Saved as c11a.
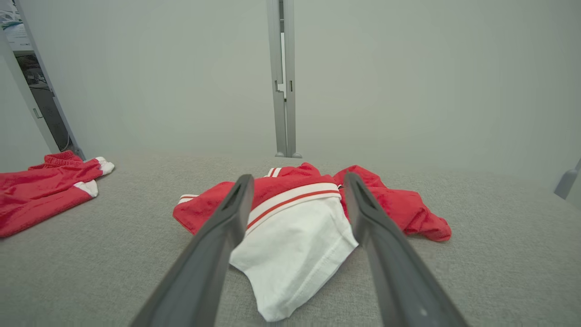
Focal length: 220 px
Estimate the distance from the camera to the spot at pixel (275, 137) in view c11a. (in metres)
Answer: 0.845 meters
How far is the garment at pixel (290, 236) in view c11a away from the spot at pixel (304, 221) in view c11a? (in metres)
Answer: 0.019 meters
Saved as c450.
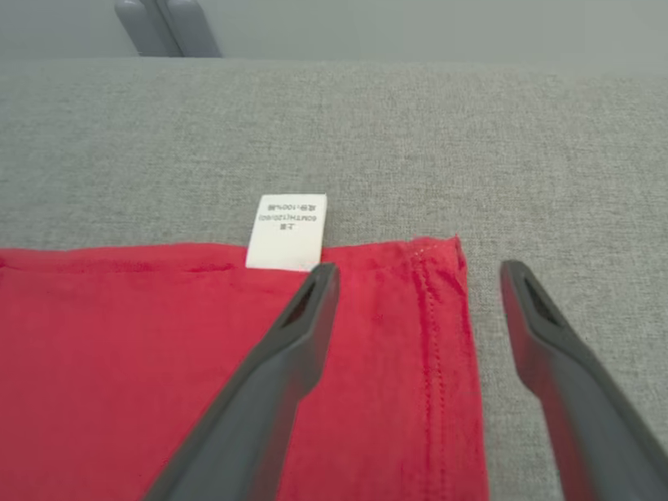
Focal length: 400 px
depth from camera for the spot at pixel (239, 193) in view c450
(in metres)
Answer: 0.183 meters
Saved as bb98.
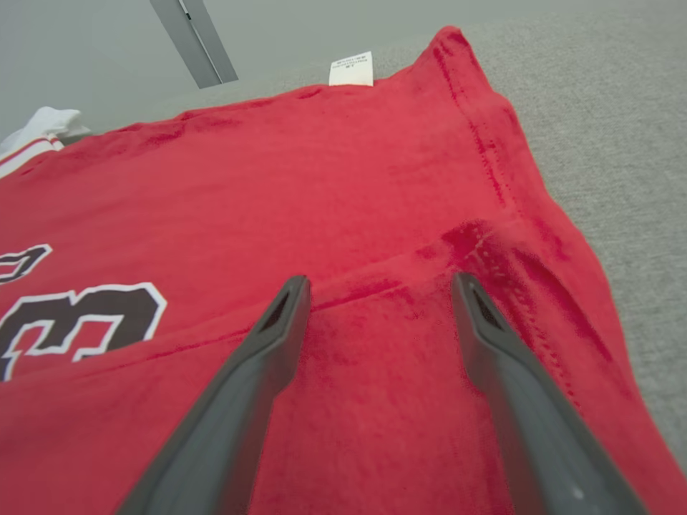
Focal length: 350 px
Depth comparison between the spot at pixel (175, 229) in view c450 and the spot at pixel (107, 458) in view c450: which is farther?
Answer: The spot at pixel (175, 229) in view c450
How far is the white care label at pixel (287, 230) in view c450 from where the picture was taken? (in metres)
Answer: 0.157 meters
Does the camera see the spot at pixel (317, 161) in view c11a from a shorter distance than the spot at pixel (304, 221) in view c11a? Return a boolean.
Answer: False
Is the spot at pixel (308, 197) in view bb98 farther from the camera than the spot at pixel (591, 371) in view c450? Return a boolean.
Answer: True
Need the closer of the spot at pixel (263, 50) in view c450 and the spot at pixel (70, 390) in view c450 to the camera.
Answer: The spot at pixel (70, 390) in view c450
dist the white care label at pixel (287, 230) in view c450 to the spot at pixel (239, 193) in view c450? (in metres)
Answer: 0.040 meters
